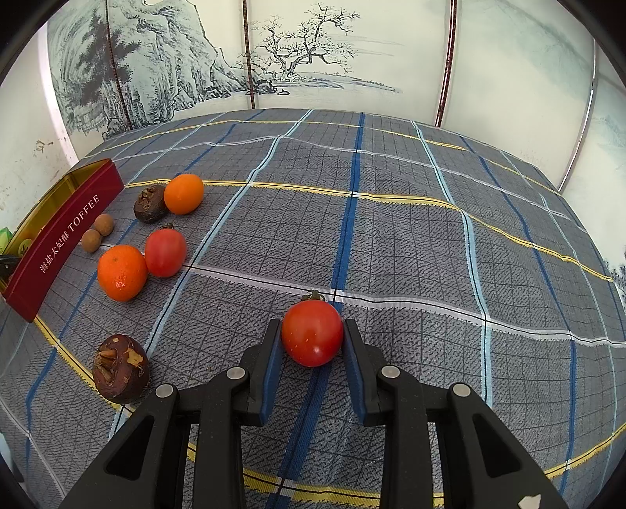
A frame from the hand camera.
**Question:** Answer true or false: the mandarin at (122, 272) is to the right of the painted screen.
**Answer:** False

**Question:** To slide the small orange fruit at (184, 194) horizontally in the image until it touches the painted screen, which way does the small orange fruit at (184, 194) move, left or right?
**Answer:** Right

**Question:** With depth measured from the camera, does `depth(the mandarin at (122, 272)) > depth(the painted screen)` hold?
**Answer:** No

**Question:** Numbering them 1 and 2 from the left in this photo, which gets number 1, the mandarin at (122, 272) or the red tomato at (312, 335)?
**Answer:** The mandarin

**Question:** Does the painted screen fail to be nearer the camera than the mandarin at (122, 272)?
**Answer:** Yes

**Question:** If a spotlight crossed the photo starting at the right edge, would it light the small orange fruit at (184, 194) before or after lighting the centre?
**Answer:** After

